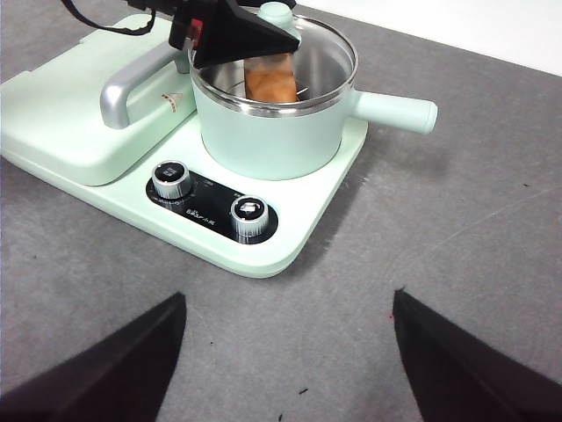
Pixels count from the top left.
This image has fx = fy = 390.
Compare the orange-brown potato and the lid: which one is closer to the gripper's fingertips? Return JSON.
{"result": "orange-brown potato"}
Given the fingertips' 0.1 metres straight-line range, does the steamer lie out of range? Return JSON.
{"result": true}
